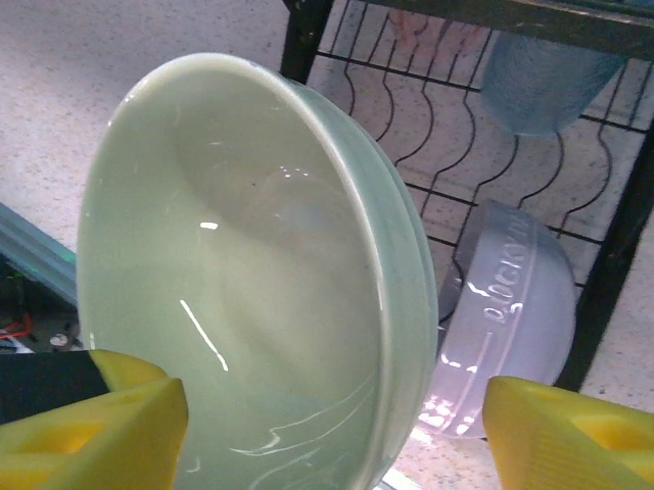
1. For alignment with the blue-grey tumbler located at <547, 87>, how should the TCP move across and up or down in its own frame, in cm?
right: 13.3 cm, up: 5.4 cm
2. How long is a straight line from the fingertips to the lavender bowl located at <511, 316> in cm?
about 13.1 cm
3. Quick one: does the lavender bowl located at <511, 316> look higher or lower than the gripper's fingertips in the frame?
higher
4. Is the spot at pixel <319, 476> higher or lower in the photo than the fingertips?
lower
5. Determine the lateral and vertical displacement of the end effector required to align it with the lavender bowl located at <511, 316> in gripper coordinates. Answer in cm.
right: 8.6 cm, down: 4.2 cm
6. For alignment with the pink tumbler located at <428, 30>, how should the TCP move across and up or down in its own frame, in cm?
right: 8.2 cm, up: 9.0 cm
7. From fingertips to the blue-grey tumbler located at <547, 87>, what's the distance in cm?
about 24.4 cm
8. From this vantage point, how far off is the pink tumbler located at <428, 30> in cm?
about 33.7 cm
